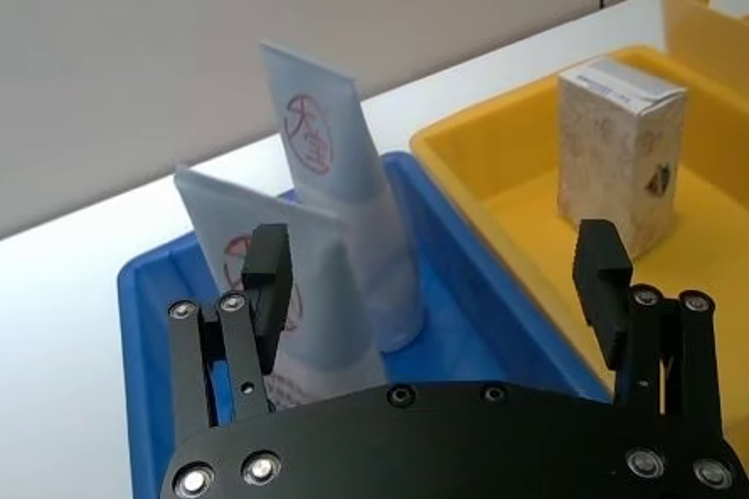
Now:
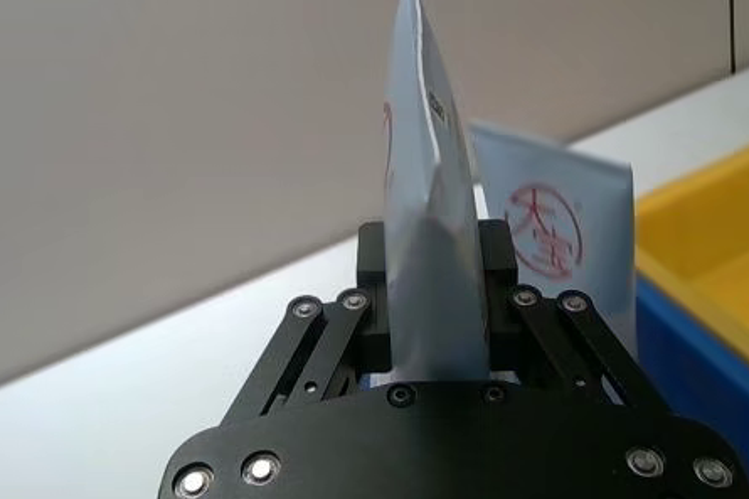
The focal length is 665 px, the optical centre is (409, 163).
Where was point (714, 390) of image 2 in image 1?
[468, 273]
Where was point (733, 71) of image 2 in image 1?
[601, 6]
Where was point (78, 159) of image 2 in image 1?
out of view
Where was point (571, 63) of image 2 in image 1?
out of view
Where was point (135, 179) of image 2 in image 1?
[1, 90]
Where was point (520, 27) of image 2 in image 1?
out of view
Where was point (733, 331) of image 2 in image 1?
[488, 224]
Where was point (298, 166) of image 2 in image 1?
[165, 82]
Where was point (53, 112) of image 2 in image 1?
out of view
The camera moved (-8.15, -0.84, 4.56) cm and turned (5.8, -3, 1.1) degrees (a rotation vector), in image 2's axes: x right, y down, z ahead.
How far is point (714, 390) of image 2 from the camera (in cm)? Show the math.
In image 1: (468, 273)
Lens distortion: small
Corrected for the turn = (468, 273) rotated by (-5.8, 3, -1.1) degrees = (508, 343)
Disparity in x = 508 - 714 = -206 px
Pixels from centre = 508 - 409 = 99 px
Depth = (focal length * move right - pixels from centre * move ahead) / disparity = (665 * (-8.15) - 99 * 4.56) / (-206) = (-5419.75 - 451.44) / (-206) = -5871.19 / (-206) = 28.5 cm
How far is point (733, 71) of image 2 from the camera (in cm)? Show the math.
In image 1: (601, 6)
Lens distortion: small
Corrected for the turn = (601, 6) rotated by (-5.8, 3, -1.1) degrees = (633, 70)
Disparity in x = 633 - 733 = -100 px
Pixels from centre = 633 - 409 = 224 px
Depth = (focal length * move right - pixels from centre * move ahead) / disparity = (665 * (-8.15) - 224 * 4.56) / (-100) = (-5419.75 - 1021.44) / (-100) = -6441.19 / (-100) = 64.4 cm
